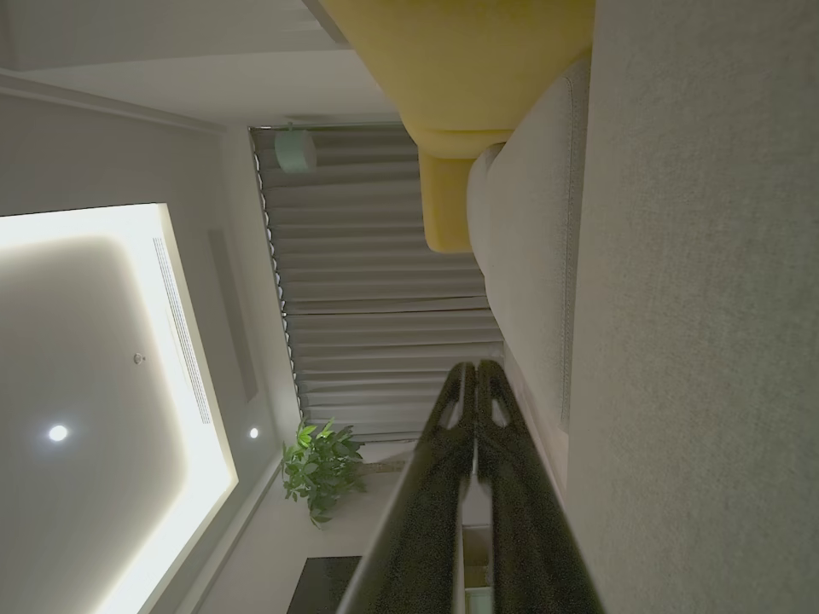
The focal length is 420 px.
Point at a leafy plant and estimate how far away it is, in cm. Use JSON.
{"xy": [322, 465], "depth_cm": 332.3}
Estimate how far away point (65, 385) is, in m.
2.016
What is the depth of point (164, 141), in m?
2.695
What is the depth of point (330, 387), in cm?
411.1
